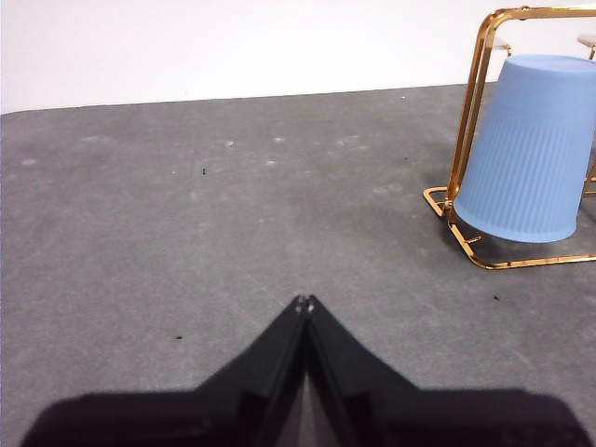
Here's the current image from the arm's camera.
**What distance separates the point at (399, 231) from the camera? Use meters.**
0.371 m.

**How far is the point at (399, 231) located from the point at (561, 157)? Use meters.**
0.143 m.

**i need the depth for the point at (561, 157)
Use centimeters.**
25.6 cm.

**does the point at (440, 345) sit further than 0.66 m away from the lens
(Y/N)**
N.

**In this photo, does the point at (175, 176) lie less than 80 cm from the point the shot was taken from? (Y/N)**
Y.

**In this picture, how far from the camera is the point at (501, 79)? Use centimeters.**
26.9 cm.

